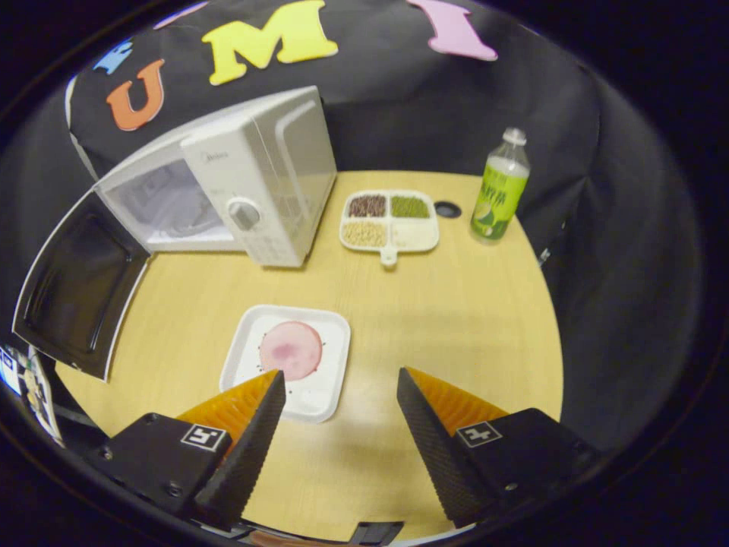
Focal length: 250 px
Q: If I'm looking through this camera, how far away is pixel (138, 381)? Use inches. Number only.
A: 9
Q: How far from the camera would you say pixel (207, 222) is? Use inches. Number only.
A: 15
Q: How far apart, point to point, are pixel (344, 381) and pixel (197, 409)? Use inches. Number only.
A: 7
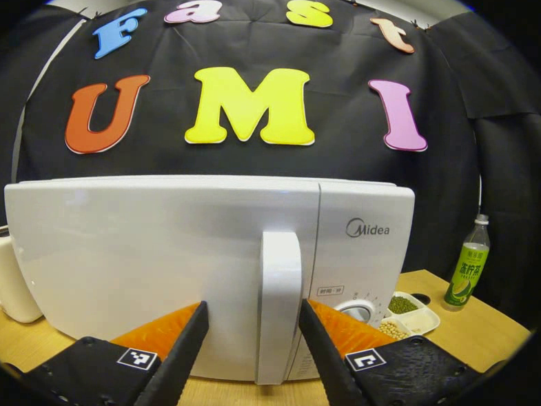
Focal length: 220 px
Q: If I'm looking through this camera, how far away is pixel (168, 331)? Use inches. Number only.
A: 3
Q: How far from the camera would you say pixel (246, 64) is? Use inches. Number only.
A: 21
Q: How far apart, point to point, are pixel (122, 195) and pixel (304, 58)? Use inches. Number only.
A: 28
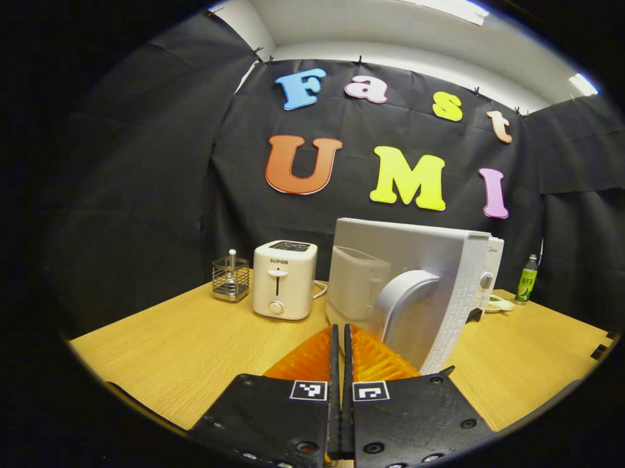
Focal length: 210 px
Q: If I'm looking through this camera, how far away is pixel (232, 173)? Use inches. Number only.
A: 32
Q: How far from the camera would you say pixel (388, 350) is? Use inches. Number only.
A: 4
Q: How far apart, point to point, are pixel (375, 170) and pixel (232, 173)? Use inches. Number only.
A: 24
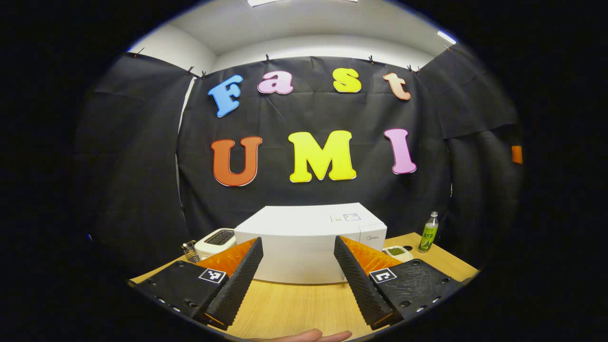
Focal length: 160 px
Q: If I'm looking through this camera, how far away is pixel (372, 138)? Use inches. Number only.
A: 30
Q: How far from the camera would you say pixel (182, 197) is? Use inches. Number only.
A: 28
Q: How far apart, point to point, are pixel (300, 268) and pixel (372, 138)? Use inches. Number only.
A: 30
